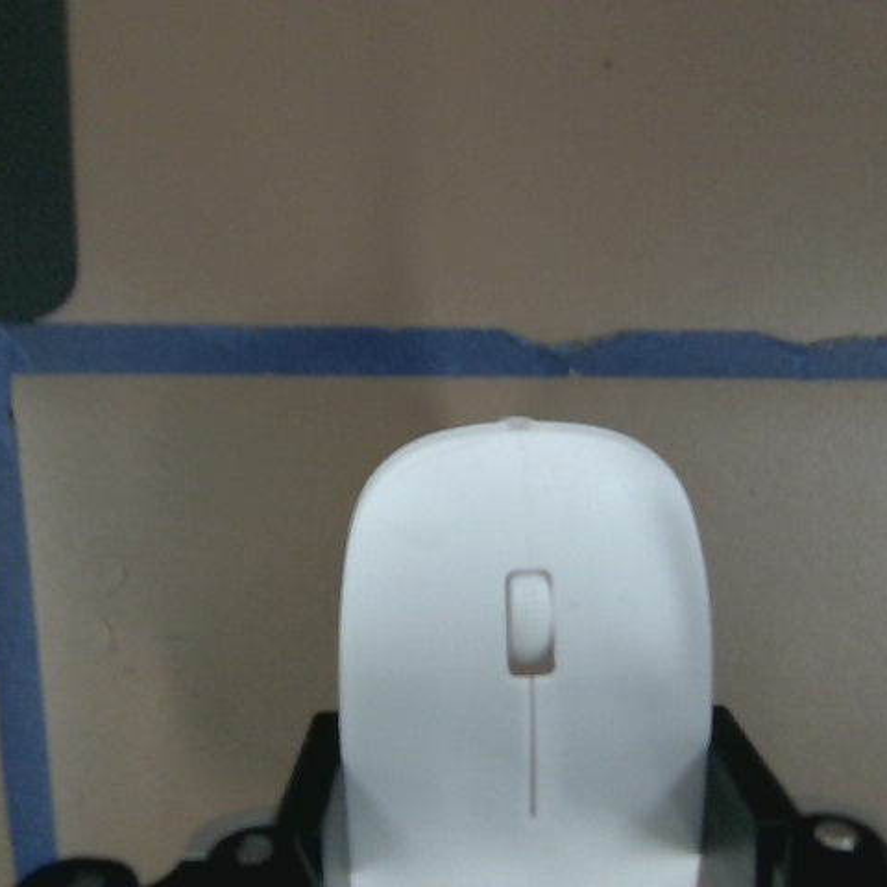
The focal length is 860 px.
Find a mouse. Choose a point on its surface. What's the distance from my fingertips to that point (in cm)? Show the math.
Where the fingertips would meet: at (518, 755), depth: about 16.0 cm
Mouse: at (527, 660), depth: about 13.8 cm
Ahead = object depth - fingertip depth = 13.8 - 16.0 = -2.2 cm
Right of the fingertips: about 0.0 cm
Down from the fingertips: about -2.3 cm
Distance = sqrt(ahead^2 + right^2 + down^2) = sqrt((-2.2)^2 + 0.0^2 + (-2.3)^2) = 3.2 cm
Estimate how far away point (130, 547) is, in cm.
17.8
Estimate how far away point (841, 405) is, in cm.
19.1
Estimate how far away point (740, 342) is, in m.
0.18
